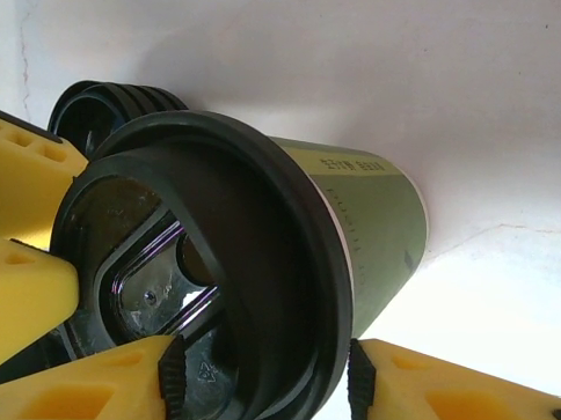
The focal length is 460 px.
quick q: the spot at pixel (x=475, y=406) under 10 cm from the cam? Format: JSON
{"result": true}
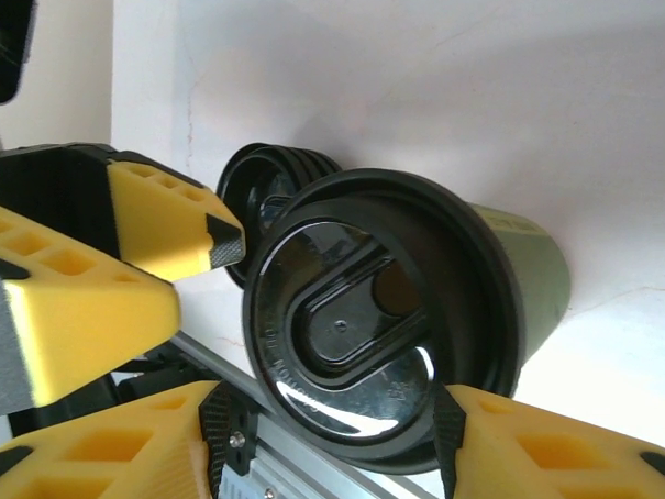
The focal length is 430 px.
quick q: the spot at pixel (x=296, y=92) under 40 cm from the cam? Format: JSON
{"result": true}
